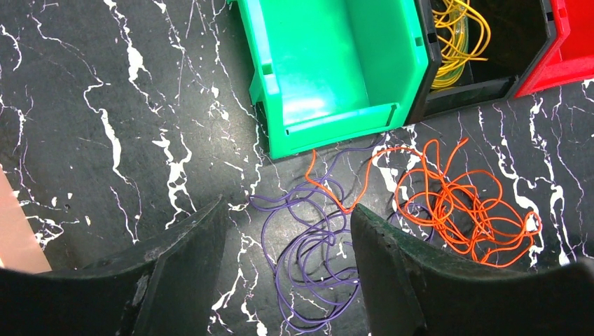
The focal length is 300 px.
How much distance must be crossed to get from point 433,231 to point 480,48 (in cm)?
18.7

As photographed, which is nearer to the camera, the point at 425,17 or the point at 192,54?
the point at 425,17

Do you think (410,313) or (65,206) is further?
(65,206)

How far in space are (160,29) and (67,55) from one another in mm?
74

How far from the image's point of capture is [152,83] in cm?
25.1

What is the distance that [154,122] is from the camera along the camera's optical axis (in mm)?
251

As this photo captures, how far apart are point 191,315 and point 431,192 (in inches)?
10.45

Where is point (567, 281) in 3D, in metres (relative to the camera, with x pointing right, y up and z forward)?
(0.034, -0.013, 0.037)

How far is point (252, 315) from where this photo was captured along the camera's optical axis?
26.8 cm

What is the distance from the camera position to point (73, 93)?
239mm

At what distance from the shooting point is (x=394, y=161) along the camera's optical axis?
296mm

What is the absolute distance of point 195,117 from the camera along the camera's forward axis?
0.258 meters

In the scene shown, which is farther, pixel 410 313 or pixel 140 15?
pixel 140 15

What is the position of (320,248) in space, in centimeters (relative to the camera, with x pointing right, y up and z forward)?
(2.7, -7.2, 28.1)

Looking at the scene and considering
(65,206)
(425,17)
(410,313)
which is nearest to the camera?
(410,313)

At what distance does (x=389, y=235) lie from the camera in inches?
3.89

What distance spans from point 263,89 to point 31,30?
0.649ft

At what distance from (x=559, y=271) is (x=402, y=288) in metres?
0.047

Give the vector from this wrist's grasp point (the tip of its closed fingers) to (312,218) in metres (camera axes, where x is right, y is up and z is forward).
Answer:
(0.022, -0.026, 0.130)

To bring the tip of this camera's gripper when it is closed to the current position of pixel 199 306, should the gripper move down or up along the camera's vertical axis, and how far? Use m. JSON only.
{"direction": "down", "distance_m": 0.031}

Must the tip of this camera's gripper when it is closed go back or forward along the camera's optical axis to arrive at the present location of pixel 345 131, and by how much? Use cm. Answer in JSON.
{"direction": "forward", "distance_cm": 9.8}

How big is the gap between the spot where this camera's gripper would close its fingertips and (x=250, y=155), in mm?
127

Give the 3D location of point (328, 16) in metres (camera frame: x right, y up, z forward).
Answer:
(0.035, 0.144, 0.280)

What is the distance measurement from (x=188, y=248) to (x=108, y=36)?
23.2 cm

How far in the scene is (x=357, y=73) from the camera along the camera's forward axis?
28.6 centimetres

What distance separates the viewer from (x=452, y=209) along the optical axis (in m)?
0.286

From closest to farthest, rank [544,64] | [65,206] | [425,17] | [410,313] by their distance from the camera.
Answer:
[410,313]
[425,17]
[65,206]
[544,64]
